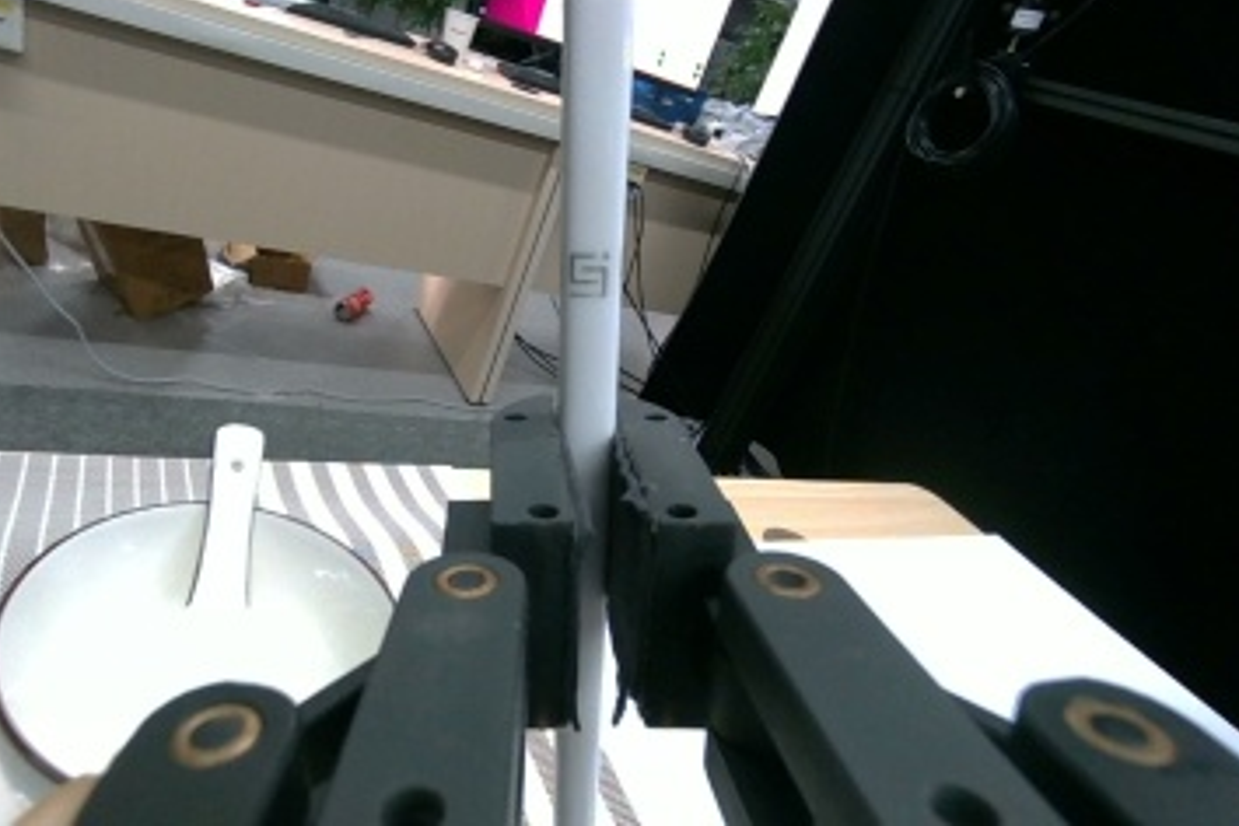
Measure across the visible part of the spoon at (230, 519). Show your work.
Real size ≈ 6.7 cm
Edge pixels: (218, 607), (243, 426)
Apparent size = √((243 − 218)² + (607 − 426)²) = 183 px
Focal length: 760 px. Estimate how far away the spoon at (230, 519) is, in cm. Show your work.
Depth = focal length × real size ÷ apparent size = 760 × 6.7 ÷ 183 = 27.8 cm
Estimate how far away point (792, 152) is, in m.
1.481
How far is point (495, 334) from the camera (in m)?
1.899
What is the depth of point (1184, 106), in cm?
107.8
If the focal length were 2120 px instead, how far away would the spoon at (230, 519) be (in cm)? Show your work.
Depth = focal length × real size ÷ apparent size = 2120 × 6.7 ÷ 183 = 77.6 cm
